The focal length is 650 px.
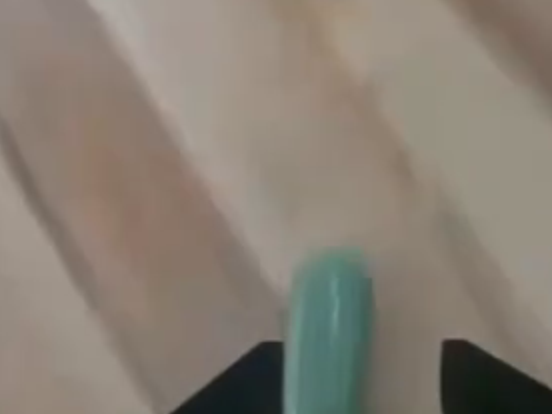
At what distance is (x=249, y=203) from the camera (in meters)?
0.14

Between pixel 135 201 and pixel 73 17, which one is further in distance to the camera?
pixel 73 17

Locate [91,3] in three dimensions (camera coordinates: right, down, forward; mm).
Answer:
(-45, -49, 165)

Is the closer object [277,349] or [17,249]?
[277,349]

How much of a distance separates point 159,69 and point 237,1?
0.081ft

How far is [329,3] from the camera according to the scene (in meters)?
0.15

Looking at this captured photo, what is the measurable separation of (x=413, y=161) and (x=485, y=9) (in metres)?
0.04

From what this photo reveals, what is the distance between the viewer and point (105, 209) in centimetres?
14.4

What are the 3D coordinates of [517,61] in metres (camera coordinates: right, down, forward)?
(0.054, -0.032, 0.144)

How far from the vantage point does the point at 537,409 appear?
75mm

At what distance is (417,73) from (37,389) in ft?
0.35

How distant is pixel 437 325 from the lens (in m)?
0.13

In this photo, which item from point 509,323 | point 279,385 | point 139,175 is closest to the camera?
point 279,385

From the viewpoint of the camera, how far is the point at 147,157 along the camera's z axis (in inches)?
5.79

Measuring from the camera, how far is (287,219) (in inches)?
5.39

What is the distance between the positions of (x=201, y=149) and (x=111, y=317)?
0.135 ft

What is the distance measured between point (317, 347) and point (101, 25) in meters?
0.10

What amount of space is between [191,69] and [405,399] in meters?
0.09

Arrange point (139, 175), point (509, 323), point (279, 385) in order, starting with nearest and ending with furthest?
point (279, 385)
point (509, 323)
point (139, 175)

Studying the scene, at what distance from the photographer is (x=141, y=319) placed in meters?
0.14

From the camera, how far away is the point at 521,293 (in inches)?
4.96

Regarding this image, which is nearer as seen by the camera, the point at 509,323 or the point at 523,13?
the point at 509,323

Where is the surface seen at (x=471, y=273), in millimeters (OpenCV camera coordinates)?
(39, 13, 128)
